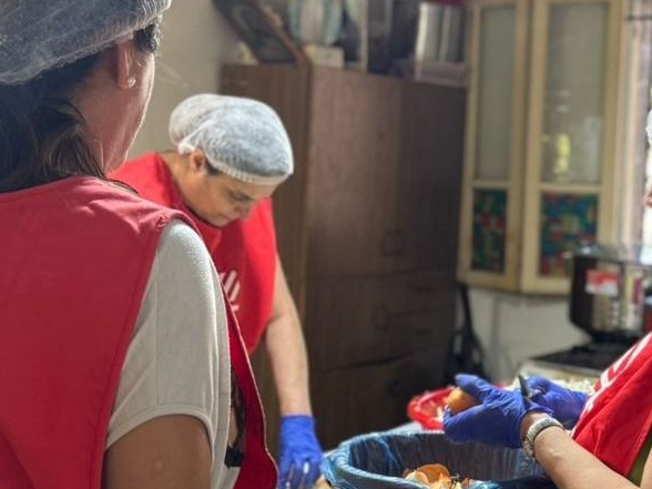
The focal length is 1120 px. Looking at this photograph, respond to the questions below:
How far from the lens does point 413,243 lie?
14.2 ft

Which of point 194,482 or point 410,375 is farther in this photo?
point 410,375

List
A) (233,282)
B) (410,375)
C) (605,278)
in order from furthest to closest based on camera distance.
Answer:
1. (410,375)
2. (605,278)
3. (233,282)

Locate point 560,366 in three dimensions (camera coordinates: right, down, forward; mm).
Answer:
(762, 398, 3596)

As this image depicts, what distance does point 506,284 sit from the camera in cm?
449

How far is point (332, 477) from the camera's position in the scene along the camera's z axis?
1.58 metres

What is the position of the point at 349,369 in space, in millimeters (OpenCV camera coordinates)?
(87, 450, 4043)

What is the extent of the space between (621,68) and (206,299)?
11.6 feet

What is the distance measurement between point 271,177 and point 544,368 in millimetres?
1463

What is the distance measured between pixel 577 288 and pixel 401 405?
90 centimetres

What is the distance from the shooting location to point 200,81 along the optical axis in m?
3.88

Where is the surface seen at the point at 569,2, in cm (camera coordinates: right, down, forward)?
(94, -94, 427)

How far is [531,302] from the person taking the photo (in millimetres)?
4516

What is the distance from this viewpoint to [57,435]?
90cm

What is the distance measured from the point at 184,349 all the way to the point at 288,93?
9.64ft

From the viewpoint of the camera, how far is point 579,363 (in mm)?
3611

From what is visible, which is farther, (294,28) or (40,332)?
(294,28)

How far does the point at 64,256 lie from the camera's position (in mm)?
909

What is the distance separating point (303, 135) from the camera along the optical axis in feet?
12.4

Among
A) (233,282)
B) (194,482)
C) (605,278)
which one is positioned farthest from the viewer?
(605,278)

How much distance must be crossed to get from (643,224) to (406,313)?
999 mm

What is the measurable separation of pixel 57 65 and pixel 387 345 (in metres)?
3.32

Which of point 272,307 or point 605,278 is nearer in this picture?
point 272,307
